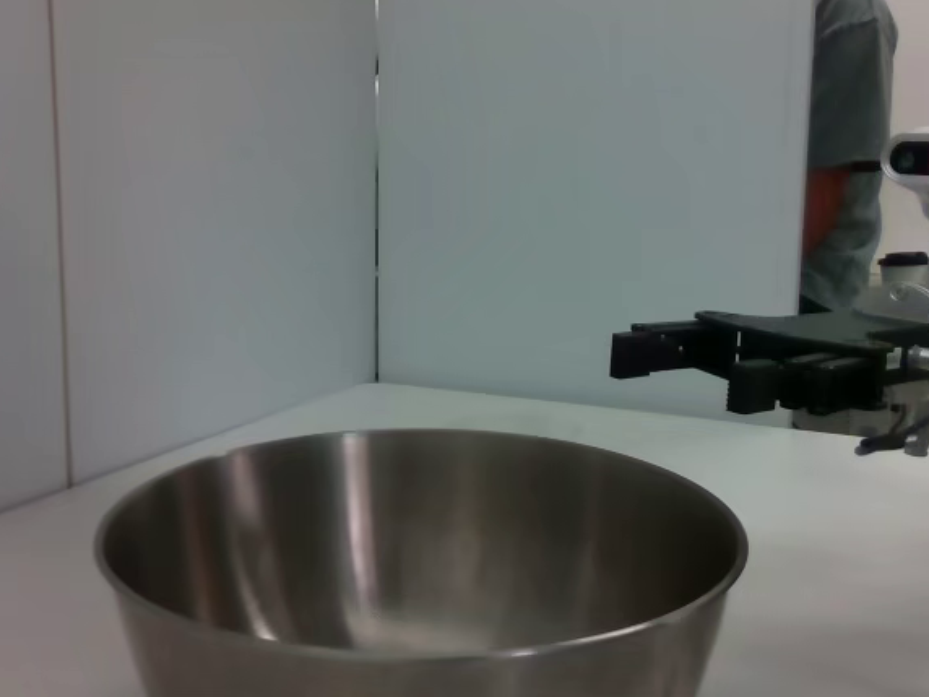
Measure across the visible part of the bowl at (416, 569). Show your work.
Actual size ≈ 20.4 cm
Edge pixels: (98, 562), (746, 562)
Size in the image = 746 - 98 = 648 px
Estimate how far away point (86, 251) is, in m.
0.667
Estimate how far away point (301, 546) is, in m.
0.426
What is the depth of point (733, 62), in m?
0.846
